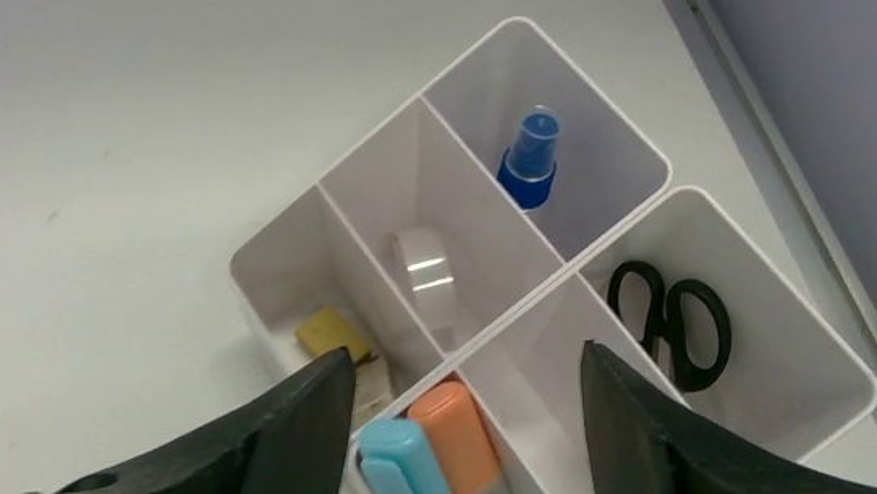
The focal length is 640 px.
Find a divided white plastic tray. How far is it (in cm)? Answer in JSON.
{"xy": [529, 272], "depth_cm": 25.0}
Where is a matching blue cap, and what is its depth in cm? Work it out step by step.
Location: (400, 468)
Edges: (373, 493), (437, 465)
Apparent span = sqrt((437 - 373)**2 + (493 - 465)**2) = 70 px
Real span ~ 2.3 cm
Depth = focal length * real span / apparent span = 640 * 2.3 / 70 = 21.0 cm
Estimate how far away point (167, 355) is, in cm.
30.8
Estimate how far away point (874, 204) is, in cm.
40.4
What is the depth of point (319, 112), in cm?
38.5
